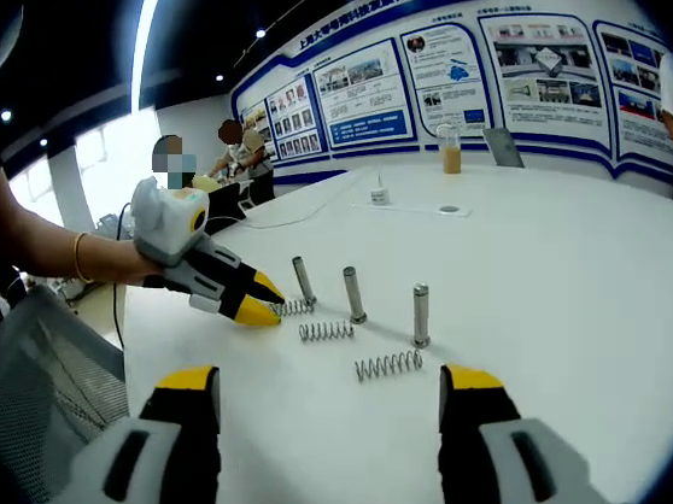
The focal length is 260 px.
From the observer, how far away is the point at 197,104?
3.712 meters

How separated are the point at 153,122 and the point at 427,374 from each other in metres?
5.140

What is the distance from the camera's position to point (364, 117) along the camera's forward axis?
94.65 inches

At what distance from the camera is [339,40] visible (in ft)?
6.662

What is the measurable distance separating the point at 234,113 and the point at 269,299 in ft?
16.742

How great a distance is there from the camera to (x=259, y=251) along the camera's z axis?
1.571 feet

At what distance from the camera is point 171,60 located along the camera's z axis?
7.668 feet

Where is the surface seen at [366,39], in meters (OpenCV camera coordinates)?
(0.307, -2.106, 1.845)

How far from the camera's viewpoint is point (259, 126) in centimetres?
375.4

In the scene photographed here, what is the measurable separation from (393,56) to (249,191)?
1925 mm

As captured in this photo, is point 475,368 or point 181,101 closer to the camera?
point 475,368

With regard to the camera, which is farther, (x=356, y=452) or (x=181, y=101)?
(x=181, y=101)

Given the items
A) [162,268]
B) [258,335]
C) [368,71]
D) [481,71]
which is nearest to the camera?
[162,268]

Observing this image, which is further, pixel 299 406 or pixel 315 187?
pixel 315 187

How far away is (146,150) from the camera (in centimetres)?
329.8

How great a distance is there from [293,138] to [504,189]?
332.1cm

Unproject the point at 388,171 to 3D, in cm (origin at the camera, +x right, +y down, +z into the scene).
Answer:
(22.1, -33.7, 101.5)

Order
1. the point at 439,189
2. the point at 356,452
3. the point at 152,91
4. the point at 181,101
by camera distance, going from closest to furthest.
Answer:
the point at 356,452 → the point at 439,189 → the point at 152,91 → the point at 181,101

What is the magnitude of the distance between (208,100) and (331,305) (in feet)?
17.303

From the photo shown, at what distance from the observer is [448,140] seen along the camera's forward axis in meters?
0.742

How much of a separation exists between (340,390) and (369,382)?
0.023 metres

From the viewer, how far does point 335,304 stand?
27.9cm

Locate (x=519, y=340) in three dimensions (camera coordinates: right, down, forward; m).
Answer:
(0.157, 0.076, 0.167)
